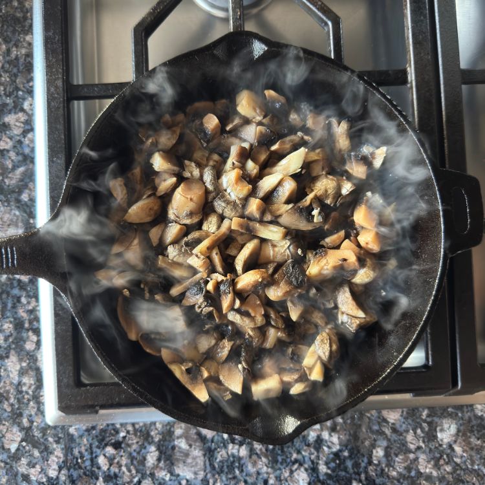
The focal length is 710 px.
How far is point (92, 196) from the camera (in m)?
0.533
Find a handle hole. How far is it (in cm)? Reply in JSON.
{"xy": [460, 210], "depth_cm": 52.3}
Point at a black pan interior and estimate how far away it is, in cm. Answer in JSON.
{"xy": [218, 84], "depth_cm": 56.0}
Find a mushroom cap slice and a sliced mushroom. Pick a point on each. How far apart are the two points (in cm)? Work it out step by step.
Mushroom cap slice: pixel (191, 380), depth ≈ 54.9 cm
Sliced mushroom: pixel (259, 229), depth ≈ 54.4 cm
Gap across the image ≈ 12.8 cm
Depth gap = 54.9 - 54.4 = 0.5 cm
Straight-line distance = √(gap across the image² + depth gap²) = √(12.8² + 0.5²) = 12.8 cm
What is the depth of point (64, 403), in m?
0.571
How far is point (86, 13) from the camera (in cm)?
62.1
